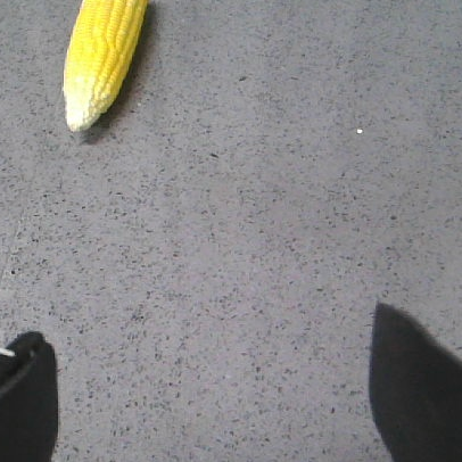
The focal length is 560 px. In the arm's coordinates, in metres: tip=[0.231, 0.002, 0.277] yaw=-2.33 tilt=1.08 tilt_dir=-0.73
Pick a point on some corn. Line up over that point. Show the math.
Corn: pixel (107, 29)
Spot straight below the gripper: below the picture
Offset right in the picture ≈ -0.083 m
Offset up in the picture ≈ 0.332 m
Picture right, in the arm's axes = (cos(yaw), sin(yaw)) = (cos(-2.33), sin(-2.33)) = (-0.688, -0.725)
Picture up, in the arm's axes = (-sin(yaw), cos(yaw)) = (0.725, -0.688)
Move = offset right × picture right + offset up × picture up = -0.083 × (-0.688, -0.725) + 0.332 × (0.725, -0.688) = (0.298, -0.168) m
Goal = tip + move = (0.231, 0.002) + (0.298, -0.168) = (0.529, -0.166) m
Distance to move = √(0.298² + (-0.168)²) = 0.342 m
Already lined up (within 0.02 m)? 0.342 ≥ 0.02, so no
